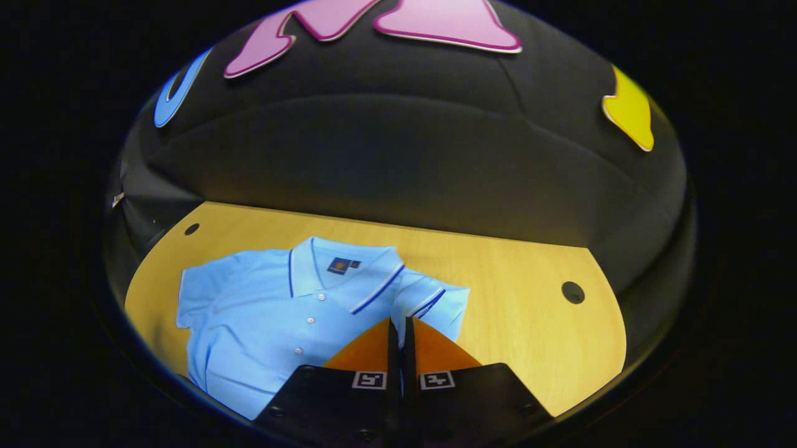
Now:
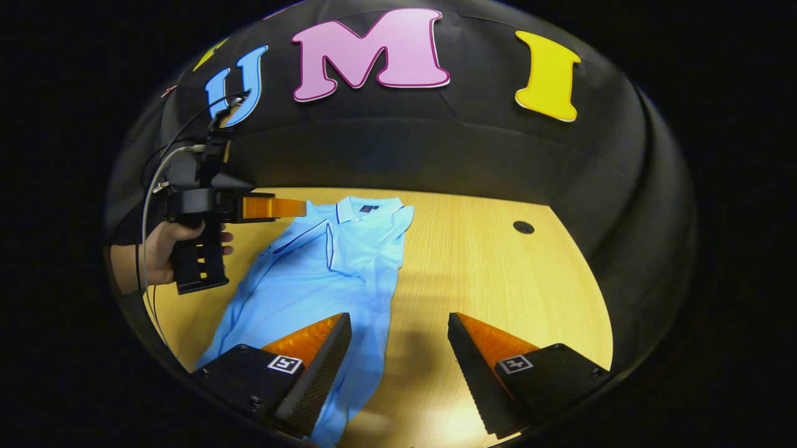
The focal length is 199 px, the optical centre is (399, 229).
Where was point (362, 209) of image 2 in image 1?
[332, 266]
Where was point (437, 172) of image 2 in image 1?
[463, 204]
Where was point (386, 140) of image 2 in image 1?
[378, 142]
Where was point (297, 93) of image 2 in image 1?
[230, 66]
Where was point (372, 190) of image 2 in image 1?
[349, 221]
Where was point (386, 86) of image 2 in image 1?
[394, 36]
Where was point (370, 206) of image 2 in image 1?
[346, 260]
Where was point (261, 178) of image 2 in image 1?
[204, 193]
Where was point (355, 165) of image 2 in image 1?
[321, 183]
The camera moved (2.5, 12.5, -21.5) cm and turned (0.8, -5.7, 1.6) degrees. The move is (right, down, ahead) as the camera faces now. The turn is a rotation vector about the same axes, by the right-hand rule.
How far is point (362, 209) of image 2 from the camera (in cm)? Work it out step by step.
Same point in image 1: (332, 266)
Lens distortion: too large to triangulate
Depth by eye ≈ 49.1 cm
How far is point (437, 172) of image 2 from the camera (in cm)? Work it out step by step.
Same point in image 1: (463, 204)
Lens distortion: too large to triangulate
Depth by eye ≈ 49.3 cm
